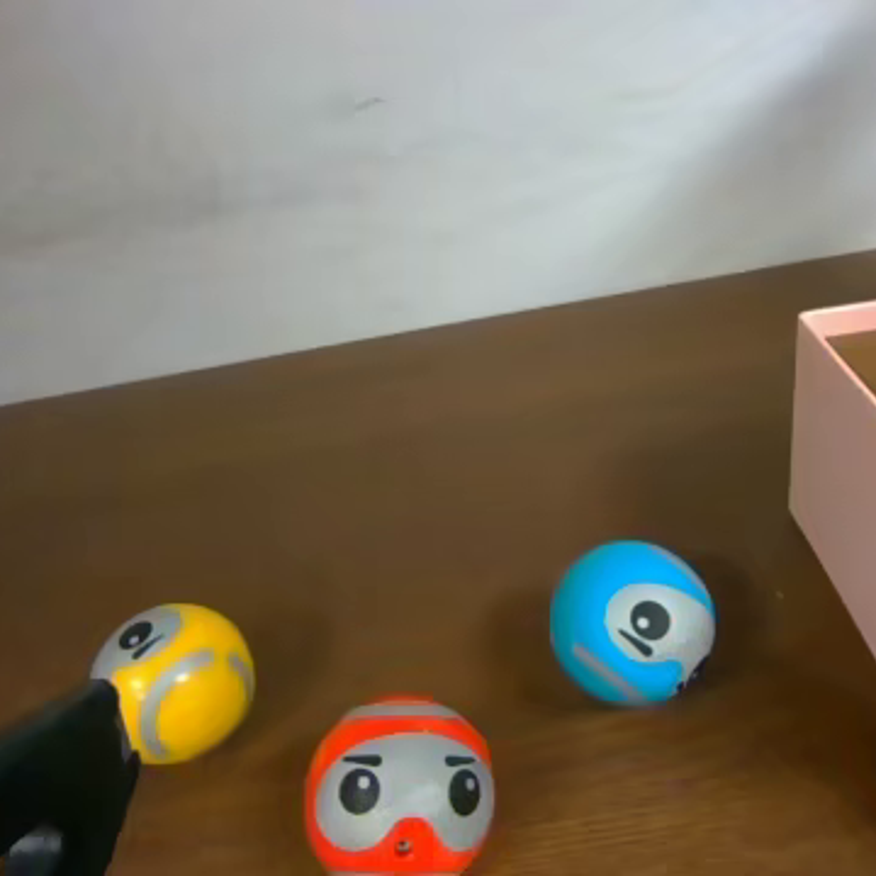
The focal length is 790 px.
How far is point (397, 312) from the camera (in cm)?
60.7
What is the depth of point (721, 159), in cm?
57.1
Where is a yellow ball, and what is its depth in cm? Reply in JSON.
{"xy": [173, 658], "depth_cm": 27.7}
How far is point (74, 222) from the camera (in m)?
0.553
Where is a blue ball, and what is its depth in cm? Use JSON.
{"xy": [633, 616], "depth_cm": 26.3}
